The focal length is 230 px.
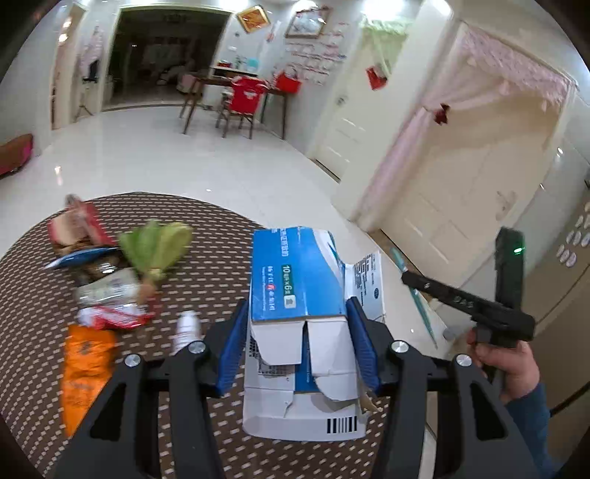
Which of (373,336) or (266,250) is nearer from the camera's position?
(373,336)

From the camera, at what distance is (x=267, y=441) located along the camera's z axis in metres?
0.142

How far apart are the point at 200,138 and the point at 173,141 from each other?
357 millimetres

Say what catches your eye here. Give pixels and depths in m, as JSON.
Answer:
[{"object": "torn blue carton", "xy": [299, 280], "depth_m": 0.116}]

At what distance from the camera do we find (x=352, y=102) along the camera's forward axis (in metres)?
2.194

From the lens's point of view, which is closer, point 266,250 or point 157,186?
point 266,250

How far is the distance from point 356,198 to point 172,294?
70.16 inches

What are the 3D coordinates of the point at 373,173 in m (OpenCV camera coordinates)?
(0.590, -0.570, 1.627)

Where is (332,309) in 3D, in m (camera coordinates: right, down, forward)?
(0.017, 0.030, 0.106)

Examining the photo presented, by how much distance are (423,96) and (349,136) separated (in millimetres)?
1257

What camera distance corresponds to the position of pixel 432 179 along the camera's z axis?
1508mm

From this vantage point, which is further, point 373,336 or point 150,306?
point 150,306

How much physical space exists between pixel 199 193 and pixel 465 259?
2070mm

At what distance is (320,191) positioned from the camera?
2.192m

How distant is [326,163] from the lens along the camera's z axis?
2.730 meters

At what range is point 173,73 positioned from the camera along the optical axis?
3.429m

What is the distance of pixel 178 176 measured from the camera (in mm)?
1620

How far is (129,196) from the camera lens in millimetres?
289
